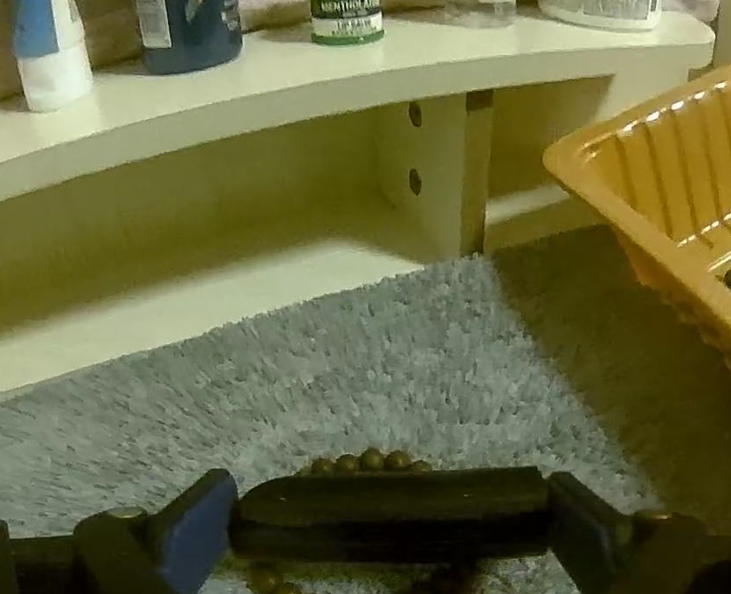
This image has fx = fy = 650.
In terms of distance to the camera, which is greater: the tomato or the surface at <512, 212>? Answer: I can't tell, because I don't see any tomato.
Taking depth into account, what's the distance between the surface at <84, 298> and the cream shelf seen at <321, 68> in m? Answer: I'd say 0.15 meters.
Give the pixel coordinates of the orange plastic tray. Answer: <671, 182>
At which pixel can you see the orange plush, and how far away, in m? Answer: This photo doesn't show any orange plush.
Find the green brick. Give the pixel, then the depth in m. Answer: I can't answer that: there isn't a green brick in the photo.
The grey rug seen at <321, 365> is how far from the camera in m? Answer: It's 0.23 meters away.
